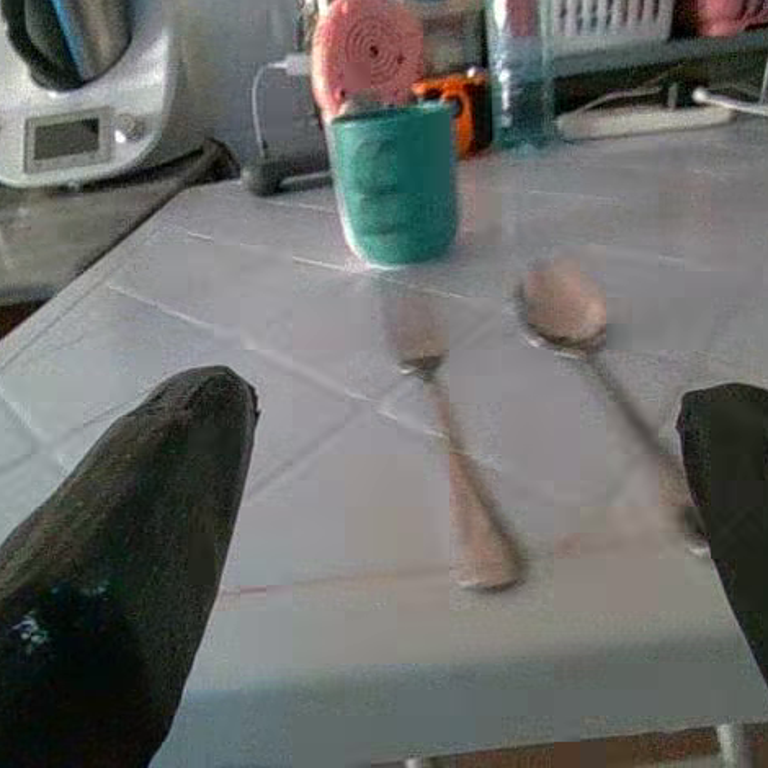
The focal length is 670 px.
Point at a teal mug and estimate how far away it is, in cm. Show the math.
Position in the image: (391, 154)
Opposite edges: (336, 193), (455, 179)
Size in the image = sqrt((455 - 336)^2 + (193 - 179)^2) = 120 px
Actual size ≈ 7.3 cm
Distance = focal length * actual size / size in the image = 670 * 7.3 / 120 = 40.8 cm
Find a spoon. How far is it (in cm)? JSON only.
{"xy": [562, 309], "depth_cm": 30.6}
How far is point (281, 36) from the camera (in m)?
1.009
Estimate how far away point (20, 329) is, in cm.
41.9
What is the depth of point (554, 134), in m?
0.724
